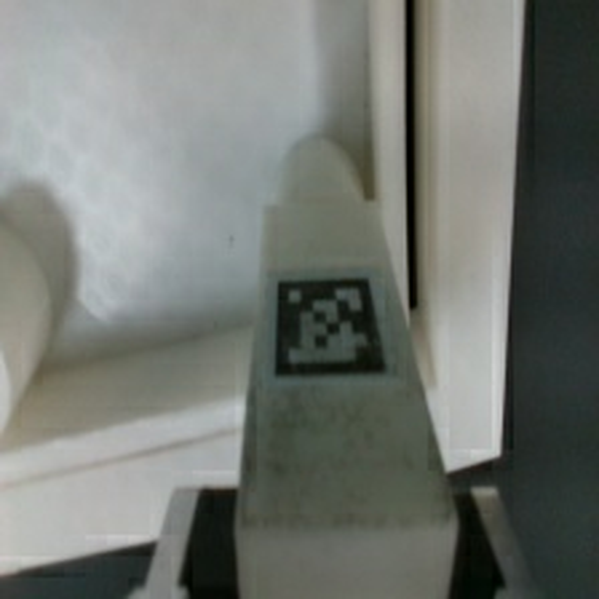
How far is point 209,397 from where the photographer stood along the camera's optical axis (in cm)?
13.7

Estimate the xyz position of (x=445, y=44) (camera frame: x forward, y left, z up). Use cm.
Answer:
(10.0, -3.3, 3.3)

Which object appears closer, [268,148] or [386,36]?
[386,36]

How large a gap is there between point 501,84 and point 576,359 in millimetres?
87

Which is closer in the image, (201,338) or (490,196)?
(490,196)

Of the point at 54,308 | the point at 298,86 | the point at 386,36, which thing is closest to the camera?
the point at 386,36

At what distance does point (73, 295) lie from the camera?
0.492ft

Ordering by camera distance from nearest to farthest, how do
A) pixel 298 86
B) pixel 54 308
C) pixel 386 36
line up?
pixel 386 36
pixel 298 86
pixel 54 308

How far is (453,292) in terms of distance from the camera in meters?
0.12

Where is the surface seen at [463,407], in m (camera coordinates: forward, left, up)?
(0.128, -0.048, -0.019)

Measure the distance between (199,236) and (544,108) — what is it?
11.4cm

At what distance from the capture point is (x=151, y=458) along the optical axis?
0.449 ft

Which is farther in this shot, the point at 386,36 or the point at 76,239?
the point at 76,239

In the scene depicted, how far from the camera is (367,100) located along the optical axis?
0.426 feet

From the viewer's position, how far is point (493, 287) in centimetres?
11.7

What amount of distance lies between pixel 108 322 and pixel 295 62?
85 mm

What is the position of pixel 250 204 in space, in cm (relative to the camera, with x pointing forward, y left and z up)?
(14.0, 1.8, 1.7)

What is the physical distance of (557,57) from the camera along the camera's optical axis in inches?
5.07

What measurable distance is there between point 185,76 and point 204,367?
0.05 m

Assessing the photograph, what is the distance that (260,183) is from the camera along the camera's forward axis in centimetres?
13.8

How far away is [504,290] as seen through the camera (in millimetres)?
117

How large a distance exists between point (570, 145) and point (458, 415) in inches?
2.43

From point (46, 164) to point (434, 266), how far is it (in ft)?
0.40
